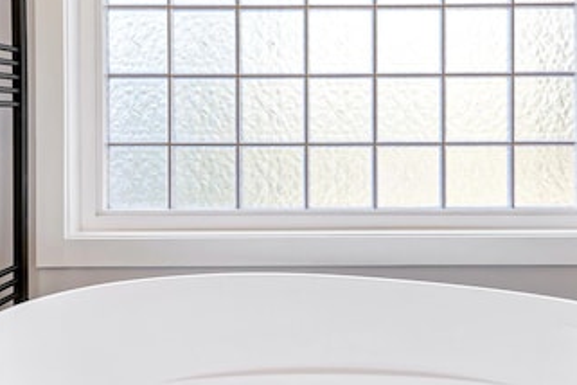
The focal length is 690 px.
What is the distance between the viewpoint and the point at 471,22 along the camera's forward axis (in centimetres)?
213

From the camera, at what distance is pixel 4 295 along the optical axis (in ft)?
6.87

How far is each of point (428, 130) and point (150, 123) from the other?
0.89 m

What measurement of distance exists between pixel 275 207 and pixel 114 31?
762 millimetres

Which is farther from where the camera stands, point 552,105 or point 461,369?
point 552,105

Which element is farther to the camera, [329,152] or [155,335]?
[329,152]

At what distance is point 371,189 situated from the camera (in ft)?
7.23

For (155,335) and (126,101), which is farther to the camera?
(126,101)

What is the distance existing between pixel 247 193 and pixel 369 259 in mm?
453

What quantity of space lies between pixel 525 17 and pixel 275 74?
2.66 ft

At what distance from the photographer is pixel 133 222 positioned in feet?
7.28

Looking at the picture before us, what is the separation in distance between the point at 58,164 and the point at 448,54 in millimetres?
1238

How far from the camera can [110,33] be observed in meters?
2.22

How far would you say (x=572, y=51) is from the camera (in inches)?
82.4

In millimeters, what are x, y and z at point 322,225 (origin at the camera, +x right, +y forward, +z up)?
(109, 2167, -101)

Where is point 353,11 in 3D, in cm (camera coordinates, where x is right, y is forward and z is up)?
(21, 216, 57)

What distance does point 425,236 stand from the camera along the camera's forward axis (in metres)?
2.04

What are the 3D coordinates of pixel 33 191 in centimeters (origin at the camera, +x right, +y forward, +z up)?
(-76, 214, 1)

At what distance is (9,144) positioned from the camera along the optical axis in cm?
211

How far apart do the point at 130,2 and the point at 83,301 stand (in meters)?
0.96

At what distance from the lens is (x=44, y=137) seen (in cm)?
212
